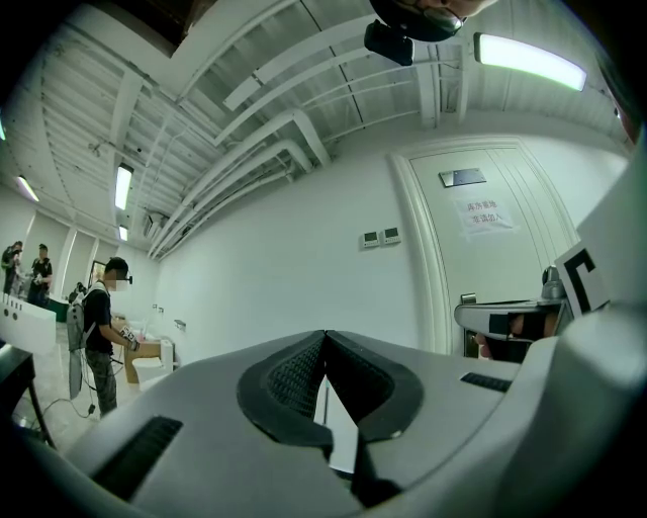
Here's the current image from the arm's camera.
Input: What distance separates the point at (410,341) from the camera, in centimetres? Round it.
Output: 60 centimetres
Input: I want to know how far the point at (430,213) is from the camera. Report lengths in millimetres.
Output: 734 millimetres
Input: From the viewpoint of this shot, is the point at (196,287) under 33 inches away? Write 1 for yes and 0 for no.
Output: 0
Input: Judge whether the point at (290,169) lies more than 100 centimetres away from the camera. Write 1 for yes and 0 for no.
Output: 1
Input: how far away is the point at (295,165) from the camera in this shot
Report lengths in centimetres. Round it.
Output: 122 centimetres
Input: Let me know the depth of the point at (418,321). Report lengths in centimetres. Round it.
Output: 62 centimetres
